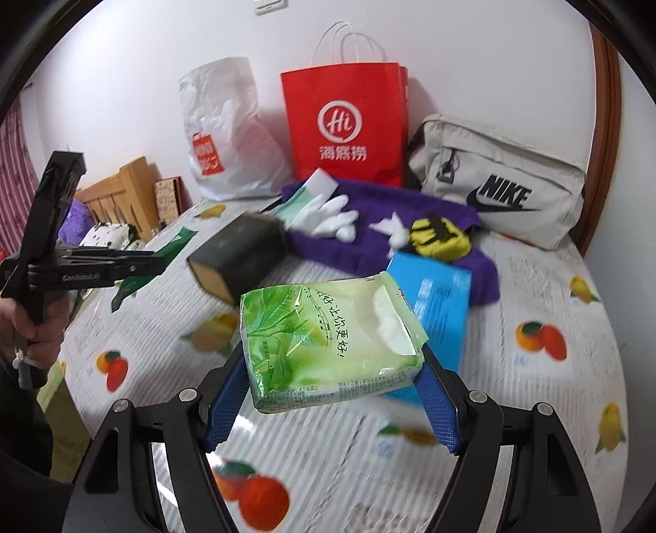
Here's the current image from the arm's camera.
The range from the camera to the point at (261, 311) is 10.8 cm.
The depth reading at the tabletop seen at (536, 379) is 18.5 cm.
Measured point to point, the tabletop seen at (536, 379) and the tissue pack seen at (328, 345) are 24.4 cm apart.
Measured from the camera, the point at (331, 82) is 35.5 cm away.
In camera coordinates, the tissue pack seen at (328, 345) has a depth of 10.0 cm.
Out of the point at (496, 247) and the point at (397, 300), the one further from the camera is the point at (496, 247).
